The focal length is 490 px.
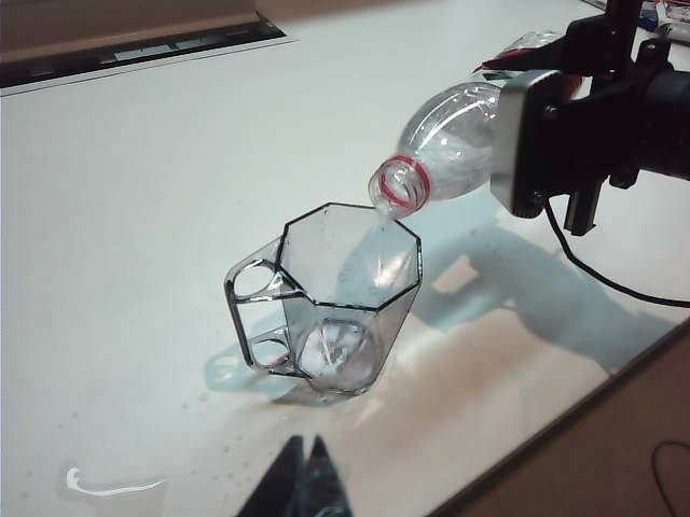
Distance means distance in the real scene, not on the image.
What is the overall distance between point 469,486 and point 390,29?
2.070 feet

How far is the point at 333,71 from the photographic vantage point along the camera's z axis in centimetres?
61.1

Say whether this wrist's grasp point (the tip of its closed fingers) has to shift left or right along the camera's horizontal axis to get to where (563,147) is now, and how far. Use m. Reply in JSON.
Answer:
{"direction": "right", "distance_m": 0.117}

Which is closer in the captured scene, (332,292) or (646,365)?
(332,292)

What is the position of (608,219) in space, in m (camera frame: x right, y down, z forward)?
(0.239, -0.038, 0.462)

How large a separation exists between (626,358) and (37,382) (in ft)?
1.30

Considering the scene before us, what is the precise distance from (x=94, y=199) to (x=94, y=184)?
21 millimetres

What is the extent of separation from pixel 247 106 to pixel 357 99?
4.97 inches

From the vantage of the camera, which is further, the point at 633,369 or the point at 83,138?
the point at 83,138

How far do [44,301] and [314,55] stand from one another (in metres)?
0.45

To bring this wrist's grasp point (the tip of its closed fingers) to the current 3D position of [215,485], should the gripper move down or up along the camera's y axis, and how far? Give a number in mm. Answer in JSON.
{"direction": "down", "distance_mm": 87}

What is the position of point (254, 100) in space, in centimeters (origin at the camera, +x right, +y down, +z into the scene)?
(-11.1, -17.8, 54.9)

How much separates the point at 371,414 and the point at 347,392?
0.02 metres

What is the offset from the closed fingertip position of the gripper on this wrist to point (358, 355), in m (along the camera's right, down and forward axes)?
(0.012, 0.017, 0.185)

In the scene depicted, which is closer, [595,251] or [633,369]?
[633,369]

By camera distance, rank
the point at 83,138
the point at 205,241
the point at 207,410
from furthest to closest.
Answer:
the point at 83,138 → the point at 205,241 → the point at 207,410

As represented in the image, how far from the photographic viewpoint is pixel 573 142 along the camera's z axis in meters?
0.25

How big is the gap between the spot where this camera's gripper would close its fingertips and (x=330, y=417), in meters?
0.22

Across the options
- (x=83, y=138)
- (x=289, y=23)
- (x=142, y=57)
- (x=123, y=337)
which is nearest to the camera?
(x=123, y=337)

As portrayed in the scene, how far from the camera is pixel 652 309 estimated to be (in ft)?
1.28

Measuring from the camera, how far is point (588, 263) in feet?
1.38

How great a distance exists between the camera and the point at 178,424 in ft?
0.96

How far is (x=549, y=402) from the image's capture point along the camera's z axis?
1.072ft

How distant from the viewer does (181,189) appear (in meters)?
0.44

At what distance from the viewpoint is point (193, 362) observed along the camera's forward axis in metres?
0.32

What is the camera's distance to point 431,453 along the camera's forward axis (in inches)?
11.66

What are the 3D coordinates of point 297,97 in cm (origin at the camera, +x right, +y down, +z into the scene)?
(-6.5, -18.6, 56.0)
